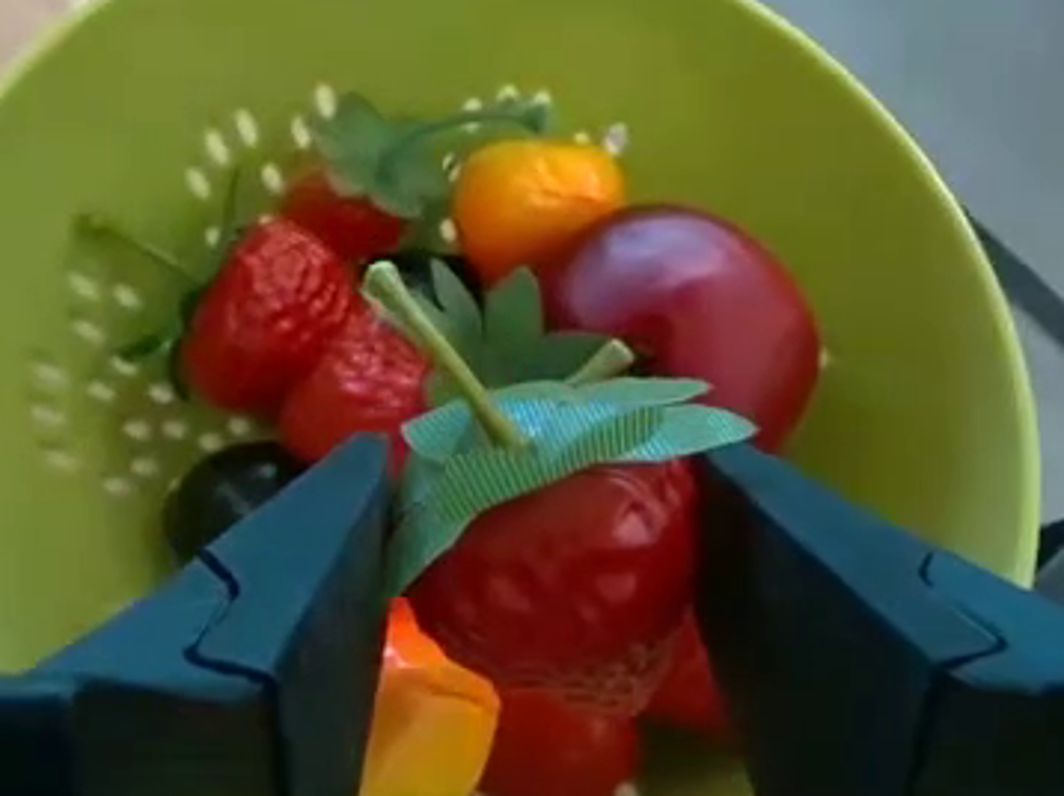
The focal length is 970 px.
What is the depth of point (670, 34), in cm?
16.6
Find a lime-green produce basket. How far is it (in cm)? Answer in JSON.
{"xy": [432, 7], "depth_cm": 16.9}
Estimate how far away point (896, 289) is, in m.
0.151
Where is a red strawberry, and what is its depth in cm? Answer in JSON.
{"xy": [551, 601], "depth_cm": 9.3}
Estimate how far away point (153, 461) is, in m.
0.158
